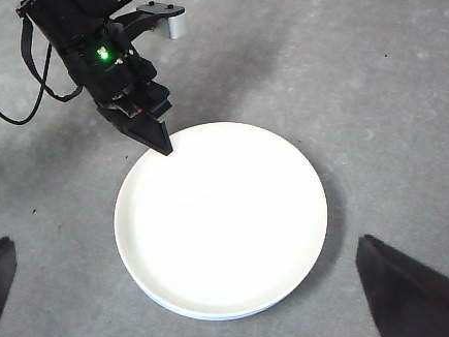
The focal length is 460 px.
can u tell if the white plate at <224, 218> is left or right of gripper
Right
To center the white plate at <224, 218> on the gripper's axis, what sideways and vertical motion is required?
4.0 centimetres right; 17.7 centimetres down
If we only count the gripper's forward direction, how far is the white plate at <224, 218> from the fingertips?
Around 31.2 centimetres
